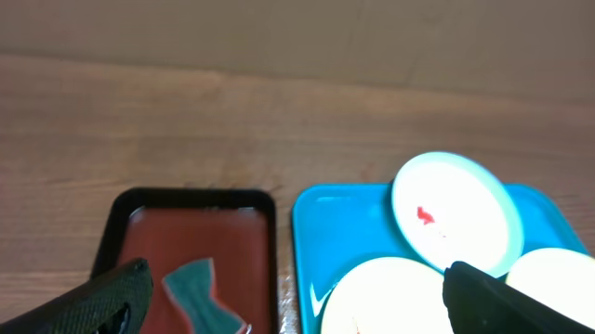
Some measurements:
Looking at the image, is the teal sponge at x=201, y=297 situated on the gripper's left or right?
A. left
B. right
A. left

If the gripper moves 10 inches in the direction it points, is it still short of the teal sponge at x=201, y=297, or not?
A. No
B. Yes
A. No

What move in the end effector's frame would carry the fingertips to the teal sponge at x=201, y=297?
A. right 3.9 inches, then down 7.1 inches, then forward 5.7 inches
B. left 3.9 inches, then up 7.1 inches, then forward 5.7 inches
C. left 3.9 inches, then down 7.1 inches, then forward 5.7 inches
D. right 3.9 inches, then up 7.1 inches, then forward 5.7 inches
C. left 3.9 inches, then down 7.1 inches, then forward 5.7 inches

